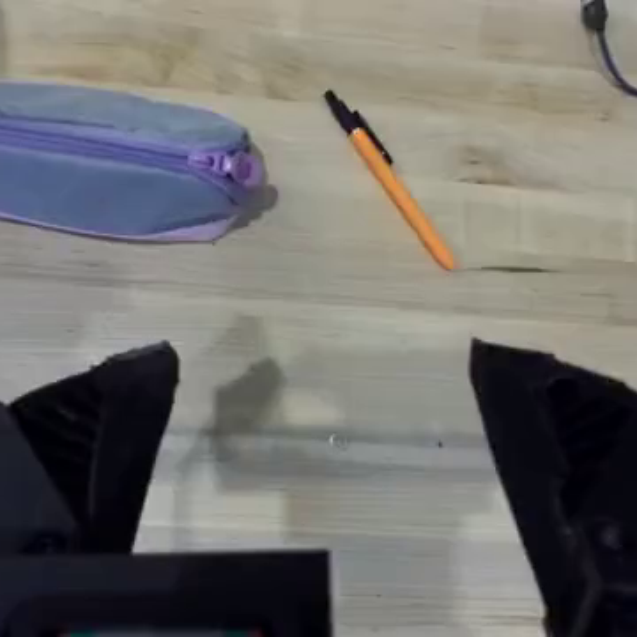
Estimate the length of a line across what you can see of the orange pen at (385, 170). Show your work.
Actual span ≈ 14.5 cm
Opposite edges: (330, 91), (453, 268)
Apparent span = √((453 − 330)² + (268 − 91)²) = 216 px
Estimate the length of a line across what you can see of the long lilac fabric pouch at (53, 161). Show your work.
Actual span ≈ 8.1 cm
Opposite edges: (44, 224), (64, 88)
Apparent span = √((64 − 44)² + (224 − 88)²) = 137 px
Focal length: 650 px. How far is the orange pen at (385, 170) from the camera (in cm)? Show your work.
Distance = focal length × actual span ÷ apparent span = 650 × 14.5 ÷ 216 = 43.6 cm
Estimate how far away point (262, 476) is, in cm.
41.0
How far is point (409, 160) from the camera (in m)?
0.444
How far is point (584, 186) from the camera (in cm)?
45.4
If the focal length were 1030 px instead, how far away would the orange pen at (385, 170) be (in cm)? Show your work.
Distance = focal length × actual span ÷ apparent span = 1030 × 14.5 ÷ 216 = 69.1 cm
